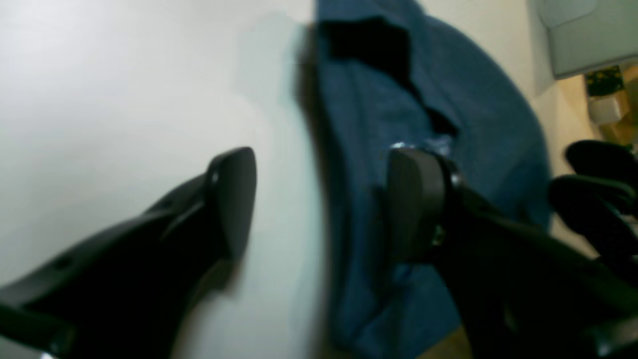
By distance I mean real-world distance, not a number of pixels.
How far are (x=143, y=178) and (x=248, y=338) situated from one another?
76mm

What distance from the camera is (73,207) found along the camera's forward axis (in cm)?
8.5

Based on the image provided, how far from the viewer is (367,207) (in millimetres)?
124

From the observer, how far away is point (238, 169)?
0.085 m

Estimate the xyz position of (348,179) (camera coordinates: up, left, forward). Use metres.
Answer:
(0.001, -0.011, 0.124)

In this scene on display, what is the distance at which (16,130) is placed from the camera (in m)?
0.079

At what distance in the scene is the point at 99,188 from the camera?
90mm

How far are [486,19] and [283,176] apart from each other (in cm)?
31.3

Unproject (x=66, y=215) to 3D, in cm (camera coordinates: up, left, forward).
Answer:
(-1.0, 8.1, 8.4)

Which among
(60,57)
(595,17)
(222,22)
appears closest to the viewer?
(60,57)

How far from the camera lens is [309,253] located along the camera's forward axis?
134mm

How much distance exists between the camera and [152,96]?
0.102m

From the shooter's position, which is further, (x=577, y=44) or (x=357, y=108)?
(x=577, y=44)

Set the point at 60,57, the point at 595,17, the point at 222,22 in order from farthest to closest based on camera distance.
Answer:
the point at 595,17
the point at 222,22
the point at 60,57

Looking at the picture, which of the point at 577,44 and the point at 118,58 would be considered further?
the point at 577,44

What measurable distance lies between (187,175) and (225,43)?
6.2 centimetres

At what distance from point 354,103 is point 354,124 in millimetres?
11

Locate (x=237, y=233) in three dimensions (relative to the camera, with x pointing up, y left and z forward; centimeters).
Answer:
(-1.6, 2.8, 8.7)

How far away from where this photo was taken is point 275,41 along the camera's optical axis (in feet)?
0.446

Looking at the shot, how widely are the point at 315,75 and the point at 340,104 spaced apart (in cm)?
3.4

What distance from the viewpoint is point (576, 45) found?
409 millimetres

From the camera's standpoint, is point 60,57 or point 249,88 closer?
point 60,57

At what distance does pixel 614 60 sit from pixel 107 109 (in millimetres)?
587
